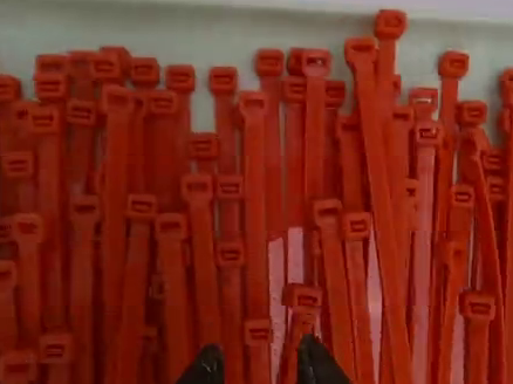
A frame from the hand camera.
Which side of the fingers is the shallow white plastic dish located at (12, 26) on, and how far over? Measure in cm. Use a full sentence.
Answer:
The sideways correction needed to align the end effector with the shallow white plastic dish located at (12, 26) is 7.9 cm to the left.
What distance separates the shallow white plastic dish located at (12, 26) from the camera? Measure in cm. Use a full sentence.
Answer:
The image puts the shallow white plastic dish located at (12, 26) at a depth of 14.3 cm.
